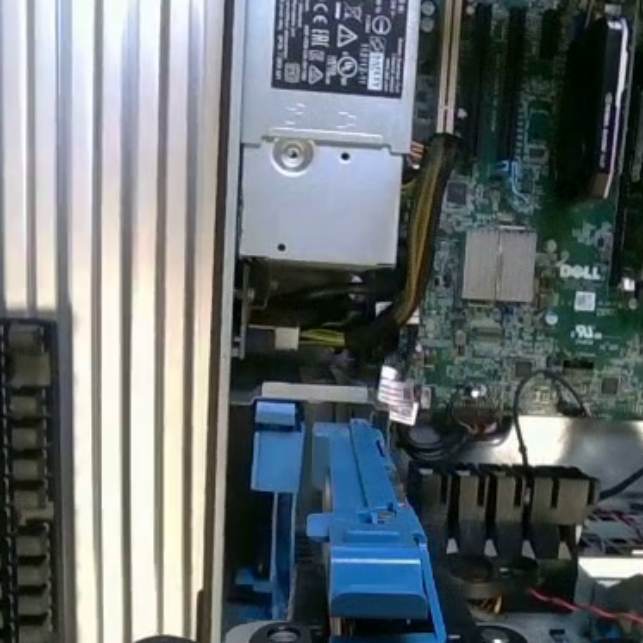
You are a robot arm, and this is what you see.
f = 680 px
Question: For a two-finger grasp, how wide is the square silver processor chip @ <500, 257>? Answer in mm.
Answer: ~43 mm

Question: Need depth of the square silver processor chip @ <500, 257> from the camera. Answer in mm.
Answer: ~416 mm

